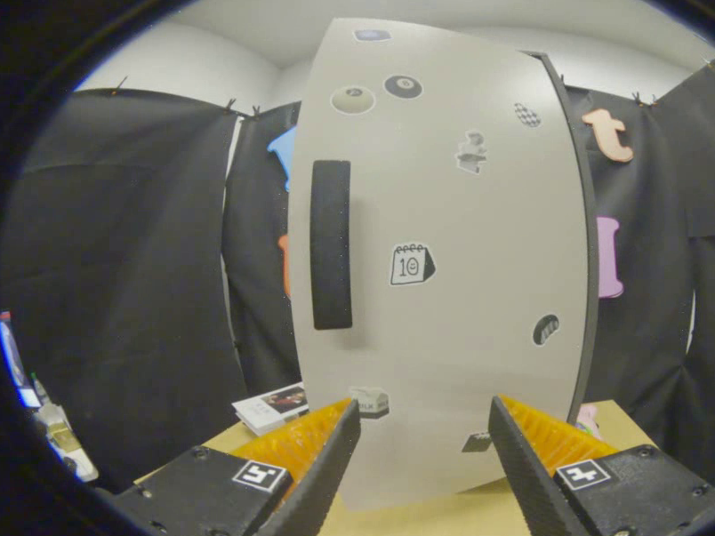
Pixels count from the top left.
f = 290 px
What's the distance from my viewpoint to pixel [172, 329] (meters)?
Answer:
0.864
What's the z-distance of pixel [202, 283] from the camera (meters)?
Answer:
0.997
How far from pixel [590, 466] is pixel [202, 283] (meters)?
Answer:
1.160
Say whether pixel [186, 418] sits closer to the lens than pixel [590, 466] does. Yes or no?
Answer:
No
Checking: how far is pixel [227, 167] from my camera right now (meters)?
Answer:
1.121
I'm wondering how far pixel [604, 339] is from pixel [638, 156]. [meters]
Answer:
0.836
the depth at pixel [604, 339] (meters)?
Answer:
0.699
How much distance separates the camera from pixel [638, 156] (meters)?
Answer:
0.627
